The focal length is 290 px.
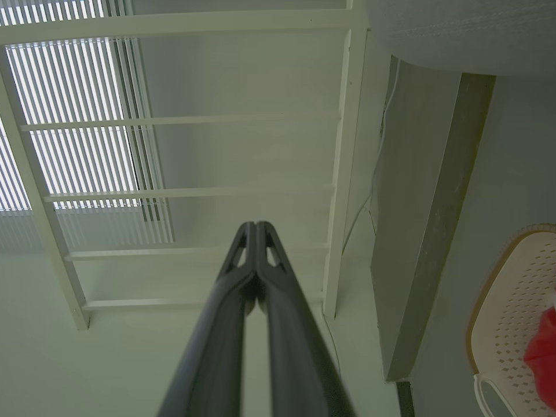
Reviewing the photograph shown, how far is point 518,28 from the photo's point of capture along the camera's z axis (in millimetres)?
178

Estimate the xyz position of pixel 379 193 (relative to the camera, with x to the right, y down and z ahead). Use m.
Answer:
(0.325, -0.050, 0.944)

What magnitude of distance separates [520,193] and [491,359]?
28.6 cm

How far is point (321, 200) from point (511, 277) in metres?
0.650

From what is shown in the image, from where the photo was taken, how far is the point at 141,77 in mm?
755

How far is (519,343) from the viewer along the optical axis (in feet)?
1.499

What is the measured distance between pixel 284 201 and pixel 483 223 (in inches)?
22.76

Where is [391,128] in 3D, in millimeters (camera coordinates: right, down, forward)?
(323, -227, 835)

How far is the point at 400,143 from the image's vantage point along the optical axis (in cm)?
79.4

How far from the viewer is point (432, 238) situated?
2.295 ft

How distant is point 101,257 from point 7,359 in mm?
532

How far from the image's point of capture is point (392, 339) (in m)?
0.863

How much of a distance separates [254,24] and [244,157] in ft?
1.449

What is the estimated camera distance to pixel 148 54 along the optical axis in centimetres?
81.7

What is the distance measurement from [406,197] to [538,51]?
625mm

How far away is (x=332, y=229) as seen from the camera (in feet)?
2.685

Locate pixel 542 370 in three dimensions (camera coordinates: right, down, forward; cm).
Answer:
(37.6, 23.0, 41.3)

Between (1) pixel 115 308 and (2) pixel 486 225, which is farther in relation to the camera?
(1) pixel 115 308

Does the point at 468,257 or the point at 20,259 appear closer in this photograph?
the point at 468,257

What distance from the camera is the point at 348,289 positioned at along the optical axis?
3.268 feet

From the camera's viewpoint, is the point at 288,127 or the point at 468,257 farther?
the point at 288,127
